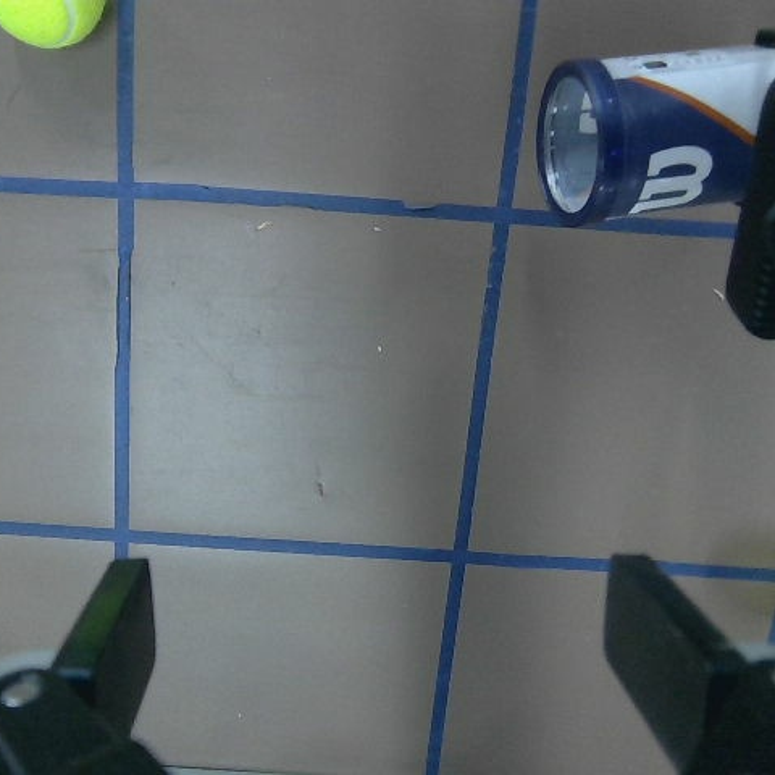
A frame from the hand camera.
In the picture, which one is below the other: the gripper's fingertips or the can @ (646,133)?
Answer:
The gripper's fingertips
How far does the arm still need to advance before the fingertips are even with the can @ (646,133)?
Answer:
15 cm
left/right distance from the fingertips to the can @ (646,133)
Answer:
Right 11 cm
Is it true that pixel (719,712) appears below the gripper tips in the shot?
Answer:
Yes
